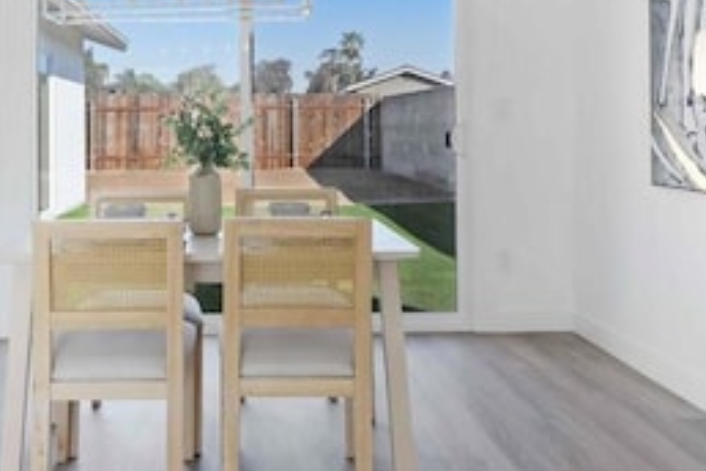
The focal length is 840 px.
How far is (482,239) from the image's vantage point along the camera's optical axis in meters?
4.81

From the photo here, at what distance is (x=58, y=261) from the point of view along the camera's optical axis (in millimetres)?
2376

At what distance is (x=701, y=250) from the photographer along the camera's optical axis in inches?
143

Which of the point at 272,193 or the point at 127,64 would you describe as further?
the point at 127,64

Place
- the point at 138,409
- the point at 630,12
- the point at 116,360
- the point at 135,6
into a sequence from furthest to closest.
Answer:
the point at 630,12, the point at 138,409, the point at 135,6, the point at 116,360

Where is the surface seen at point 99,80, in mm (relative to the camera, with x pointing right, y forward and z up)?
(-1425, 4520, 867)

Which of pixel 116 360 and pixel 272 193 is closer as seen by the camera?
pixel 116 360

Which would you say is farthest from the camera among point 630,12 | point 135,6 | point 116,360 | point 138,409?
point 630,12

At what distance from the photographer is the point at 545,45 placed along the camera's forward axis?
472 cm

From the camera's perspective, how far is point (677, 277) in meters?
3.84

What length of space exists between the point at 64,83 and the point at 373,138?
5.79 feet

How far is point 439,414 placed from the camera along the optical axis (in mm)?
3563

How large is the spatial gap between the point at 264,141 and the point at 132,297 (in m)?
2.33

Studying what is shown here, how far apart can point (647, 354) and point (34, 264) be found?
284 cm

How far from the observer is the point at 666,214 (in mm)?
3884

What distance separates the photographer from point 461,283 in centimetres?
485

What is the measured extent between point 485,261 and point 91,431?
7.92ft

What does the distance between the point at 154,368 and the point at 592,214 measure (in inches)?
112

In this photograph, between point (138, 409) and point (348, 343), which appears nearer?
point (348, 343)

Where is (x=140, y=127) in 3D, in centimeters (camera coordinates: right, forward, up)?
(-119, 456, 61)

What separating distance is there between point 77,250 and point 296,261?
63 cm

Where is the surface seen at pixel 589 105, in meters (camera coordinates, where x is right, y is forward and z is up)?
(1.22, 4.59, 0.70)

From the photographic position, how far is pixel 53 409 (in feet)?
8.62
